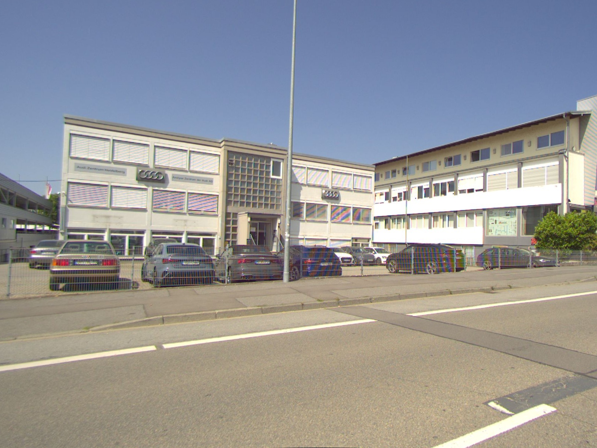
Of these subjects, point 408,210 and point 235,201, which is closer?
point 235,201

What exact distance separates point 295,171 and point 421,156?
19476 mm

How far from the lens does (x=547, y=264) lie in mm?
18588

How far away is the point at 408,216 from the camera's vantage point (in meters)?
43.7

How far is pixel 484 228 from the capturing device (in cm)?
3429

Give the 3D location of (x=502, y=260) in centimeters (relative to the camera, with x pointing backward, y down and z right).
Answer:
(-1726, 171, 990)

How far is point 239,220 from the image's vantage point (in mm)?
28095

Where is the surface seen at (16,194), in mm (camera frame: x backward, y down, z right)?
(-56787, -4106, -41315)

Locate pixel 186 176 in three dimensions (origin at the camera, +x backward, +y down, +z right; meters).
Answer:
(-28.04, -3.41, -8.32)

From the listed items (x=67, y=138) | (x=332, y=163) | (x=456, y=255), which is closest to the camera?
(x=456, y=255)

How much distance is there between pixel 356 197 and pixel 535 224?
50.2 feet

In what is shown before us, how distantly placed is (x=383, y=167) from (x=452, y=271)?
37106 millimetres

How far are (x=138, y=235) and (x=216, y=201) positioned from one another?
597 centimetres

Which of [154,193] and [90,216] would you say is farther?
[154,193]

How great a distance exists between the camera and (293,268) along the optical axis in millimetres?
11952

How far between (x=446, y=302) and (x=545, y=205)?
103ft

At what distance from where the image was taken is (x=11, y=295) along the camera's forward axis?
342 inches

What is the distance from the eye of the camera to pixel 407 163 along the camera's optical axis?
4622 centimetres

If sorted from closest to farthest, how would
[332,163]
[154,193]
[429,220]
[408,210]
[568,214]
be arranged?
1. [568,214]
2. [154,193]
3. [332,163]
4. [429,220]
5. [408,210]

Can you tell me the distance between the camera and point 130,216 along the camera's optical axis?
2633 cm

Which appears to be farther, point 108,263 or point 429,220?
point 429,220

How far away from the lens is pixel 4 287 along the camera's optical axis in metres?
10.8

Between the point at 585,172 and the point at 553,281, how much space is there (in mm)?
22098
